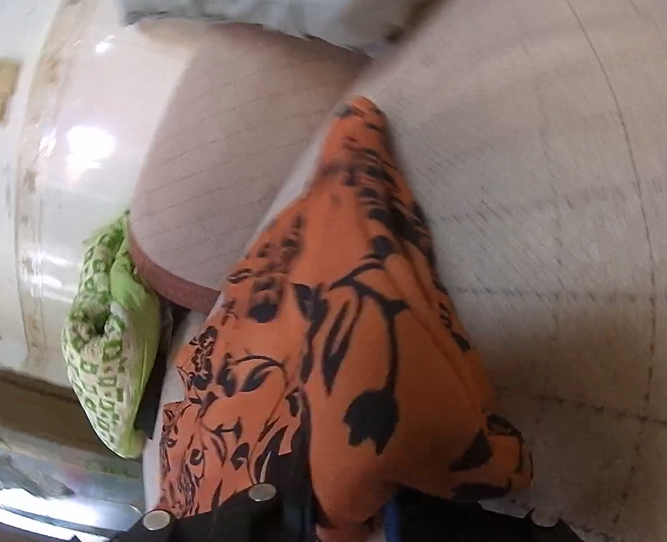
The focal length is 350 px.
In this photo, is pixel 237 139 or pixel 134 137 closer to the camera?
pixel 237 139

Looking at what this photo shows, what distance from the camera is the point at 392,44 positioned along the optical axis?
11.57 inches

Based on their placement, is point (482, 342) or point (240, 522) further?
point (482, 342)

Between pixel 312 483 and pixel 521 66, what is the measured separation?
209mm

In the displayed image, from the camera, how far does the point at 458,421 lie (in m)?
0.070

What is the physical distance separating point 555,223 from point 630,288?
40 mm

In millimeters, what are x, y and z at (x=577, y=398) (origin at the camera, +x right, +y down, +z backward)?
(73, 35, -81)

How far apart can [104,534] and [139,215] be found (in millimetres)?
1170

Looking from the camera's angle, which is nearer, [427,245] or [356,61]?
[427,245]

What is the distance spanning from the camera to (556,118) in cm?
11.9

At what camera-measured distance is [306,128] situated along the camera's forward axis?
401 millimetres

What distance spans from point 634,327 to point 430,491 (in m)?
0.075

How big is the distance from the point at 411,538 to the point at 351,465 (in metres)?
0.022

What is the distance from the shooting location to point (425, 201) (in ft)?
0.597

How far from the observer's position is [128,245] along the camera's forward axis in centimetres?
59.4

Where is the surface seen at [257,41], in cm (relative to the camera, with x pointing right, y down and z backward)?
(-9.1, -28.2, -35.1)

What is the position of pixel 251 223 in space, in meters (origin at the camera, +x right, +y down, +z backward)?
(-0.113, -0.068, -0.473)

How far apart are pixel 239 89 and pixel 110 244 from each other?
0.458 metres

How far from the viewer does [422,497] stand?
0.228 ft

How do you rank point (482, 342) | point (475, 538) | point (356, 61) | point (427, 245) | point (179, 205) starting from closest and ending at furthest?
point (475, 538) < point (482, 342) < point (427, 245) < point (356, 61) < point (179, 205)

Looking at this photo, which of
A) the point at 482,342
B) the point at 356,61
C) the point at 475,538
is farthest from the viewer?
the point at 356,61

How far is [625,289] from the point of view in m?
0.080

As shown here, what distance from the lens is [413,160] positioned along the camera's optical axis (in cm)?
20.4
